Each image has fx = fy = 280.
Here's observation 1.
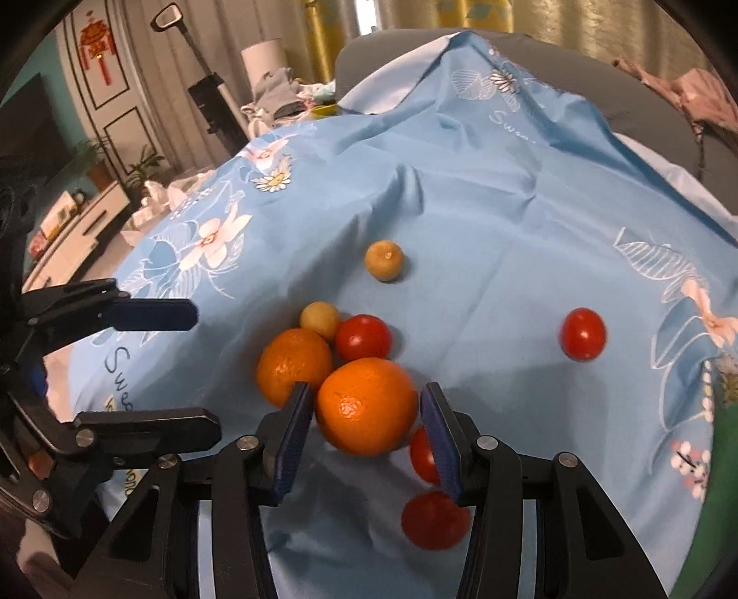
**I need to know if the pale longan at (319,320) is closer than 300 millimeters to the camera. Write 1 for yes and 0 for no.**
1

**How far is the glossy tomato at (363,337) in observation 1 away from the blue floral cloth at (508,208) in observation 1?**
162 millimeters

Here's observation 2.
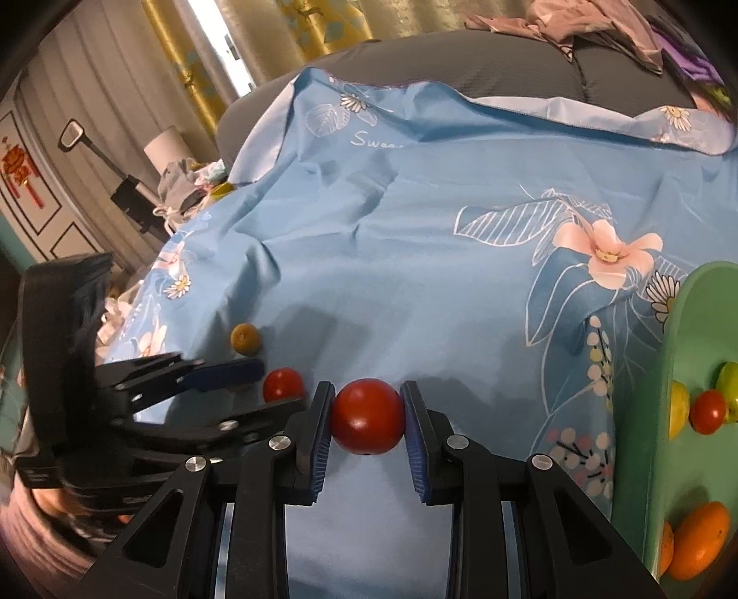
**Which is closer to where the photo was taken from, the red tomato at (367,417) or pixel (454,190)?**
The red tomato at (367,417)

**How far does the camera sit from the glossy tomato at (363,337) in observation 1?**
144 millimeters

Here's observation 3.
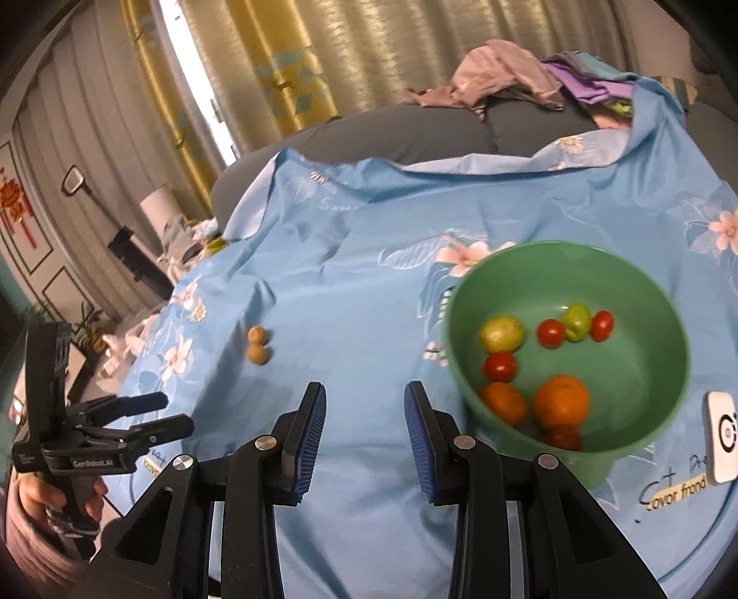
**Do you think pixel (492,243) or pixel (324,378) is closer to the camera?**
Pixel (324,378)

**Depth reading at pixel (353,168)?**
541 millimeters

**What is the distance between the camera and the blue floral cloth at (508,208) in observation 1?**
199 millimeters

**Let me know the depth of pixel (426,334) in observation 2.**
185 millimeters

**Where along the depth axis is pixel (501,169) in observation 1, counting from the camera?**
218 millimeters

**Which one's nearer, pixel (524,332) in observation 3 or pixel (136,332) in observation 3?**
Pixel (524,332) in observation 3

